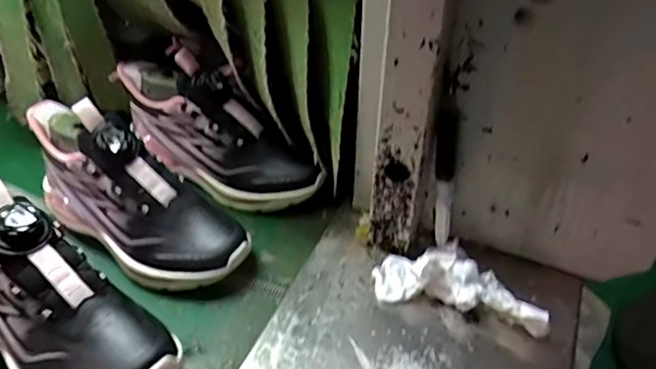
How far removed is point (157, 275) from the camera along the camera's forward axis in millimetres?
498

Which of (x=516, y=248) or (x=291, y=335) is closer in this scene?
(x=291, y=335)

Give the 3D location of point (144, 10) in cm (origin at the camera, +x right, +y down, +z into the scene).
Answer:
(-18.3, -17.4, 55.7)

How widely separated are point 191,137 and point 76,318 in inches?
9.35

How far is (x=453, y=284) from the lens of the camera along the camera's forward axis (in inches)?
18.39

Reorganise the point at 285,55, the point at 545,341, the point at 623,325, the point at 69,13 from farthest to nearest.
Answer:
the point at 623,325 > the point at 69,13 > the point at 285,55 > the point at 545,341

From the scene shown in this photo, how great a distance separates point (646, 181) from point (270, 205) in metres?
0.34

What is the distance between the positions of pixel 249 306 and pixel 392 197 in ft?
0.53

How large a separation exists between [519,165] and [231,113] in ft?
0.94

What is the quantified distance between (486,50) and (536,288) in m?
0.22

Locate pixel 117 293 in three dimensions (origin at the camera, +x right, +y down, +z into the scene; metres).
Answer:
(-0.159, 0.082, 0.419)

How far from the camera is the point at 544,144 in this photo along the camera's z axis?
43.6cm

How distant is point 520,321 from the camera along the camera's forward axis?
44.3cm

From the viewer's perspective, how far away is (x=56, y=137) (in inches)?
20.75

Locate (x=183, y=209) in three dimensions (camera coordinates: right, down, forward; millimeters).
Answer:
(-132, 23, 509)

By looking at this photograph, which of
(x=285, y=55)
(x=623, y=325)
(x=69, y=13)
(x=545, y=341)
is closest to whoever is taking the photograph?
(x=545, y=341)

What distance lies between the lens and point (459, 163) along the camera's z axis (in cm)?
47.0

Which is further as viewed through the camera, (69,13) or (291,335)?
(69,13)

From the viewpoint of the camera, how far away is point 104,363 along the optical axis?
0.38 meters

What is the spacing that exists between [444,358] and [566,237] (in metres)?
0.15

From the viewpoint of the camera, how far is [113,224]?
1.687ft

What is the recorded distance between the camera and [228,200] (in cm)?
58.7
